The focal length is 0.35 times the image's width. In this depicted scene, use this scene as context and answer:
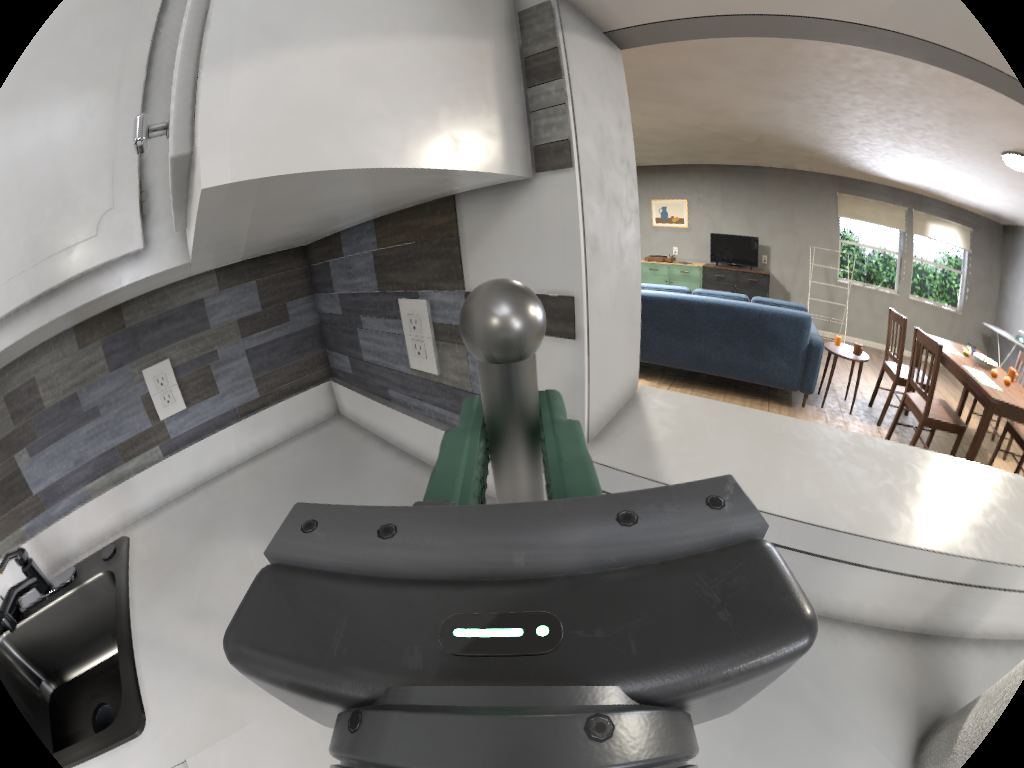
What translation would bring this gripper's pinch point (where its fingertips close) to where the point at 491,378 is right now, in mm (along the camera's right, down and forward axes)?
(-8, -15, -39)

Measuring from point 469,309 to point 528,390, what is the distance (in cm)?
3.6

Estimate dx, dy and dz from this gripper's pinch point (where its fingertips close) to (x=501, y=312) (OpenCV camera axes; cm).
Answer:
(-0.4, -3.5, -5.3)

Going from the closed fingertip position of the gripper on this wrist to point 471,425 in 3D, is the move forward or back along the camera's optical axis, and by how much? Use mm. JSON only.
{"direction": "back", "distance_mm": 30}

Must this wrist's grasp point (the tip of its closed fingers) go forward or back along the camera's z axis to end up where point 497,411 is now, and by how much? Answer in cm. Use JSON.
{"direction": "back", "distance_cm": 3.4}

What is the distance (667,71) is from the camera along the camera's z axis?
4.765ft

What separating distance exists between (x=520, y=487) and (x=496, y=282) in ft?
0.268

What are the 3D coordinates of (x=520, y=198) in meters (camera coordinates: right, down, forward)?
(0.009, -0.200, 0.349)

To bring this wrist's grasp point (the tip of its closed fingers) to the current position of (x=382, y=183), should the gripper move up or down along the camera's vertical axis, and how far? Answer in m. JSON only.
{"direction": "up", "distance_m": 0.185}

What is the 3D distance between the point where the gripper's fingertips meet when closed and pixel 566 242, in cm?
24.0

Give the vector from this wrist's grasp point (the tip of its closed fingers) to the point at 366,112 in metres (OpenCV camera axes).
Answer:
(-0.100, -0.198, 0.016)

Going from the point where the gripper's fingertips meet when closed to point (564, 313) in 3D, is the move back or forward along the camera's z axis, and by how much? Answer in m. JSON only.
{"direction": "forward", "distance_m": 0.206}

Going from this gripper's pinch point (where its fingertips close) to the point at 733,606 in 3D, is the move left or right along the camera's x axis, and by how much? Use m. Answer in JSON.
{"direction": "right", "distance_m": 0.035}

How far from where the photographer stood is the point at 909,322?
2748 mm

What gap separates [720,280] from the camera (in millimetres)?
4269

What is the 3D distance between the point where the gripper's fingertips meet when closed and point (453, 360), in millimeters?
366

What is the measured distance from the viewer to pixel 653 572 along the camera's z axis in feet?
0.173

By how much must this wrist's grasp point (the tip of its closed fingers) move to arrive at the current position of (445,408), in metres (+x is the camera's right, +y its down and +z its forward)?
(-0.110, 0.027, 0.413)

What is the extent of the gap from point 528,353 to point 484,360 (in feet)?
0.050

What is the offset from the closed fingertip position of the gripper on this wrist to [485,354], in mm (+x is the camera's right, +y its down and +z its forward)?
(-10, -22, -46)
